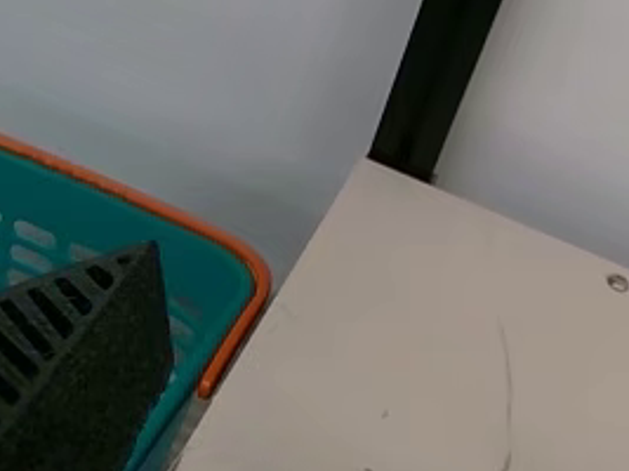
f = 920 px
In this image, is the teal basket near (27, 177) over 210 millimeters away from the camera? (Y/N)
Y
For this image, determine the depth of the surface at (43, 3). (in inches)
24.6 inches
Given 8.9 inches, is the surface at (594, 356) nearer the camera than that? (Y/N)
N
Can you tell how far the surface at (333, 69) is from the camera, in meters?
0.578 meters
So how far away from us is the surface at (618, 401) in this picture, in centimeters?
44.2 centimeters
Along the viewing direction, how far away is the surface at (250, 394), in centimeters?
39.5 centimeters
